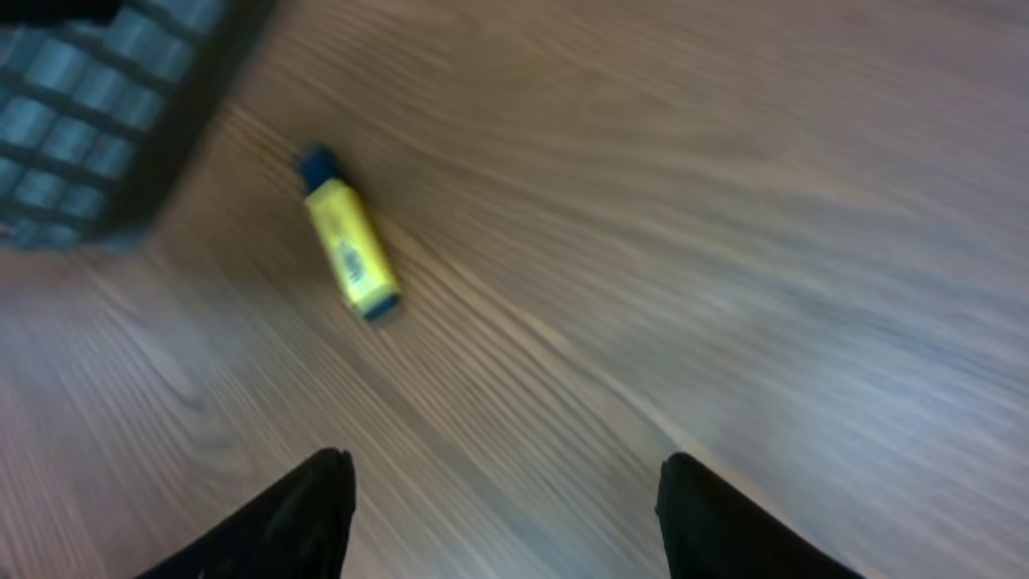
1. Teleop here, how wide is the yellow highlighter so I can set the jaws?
Roughly 2.9 cm.
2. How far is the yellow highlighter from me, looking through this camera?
About 28.3 cm from the camera.
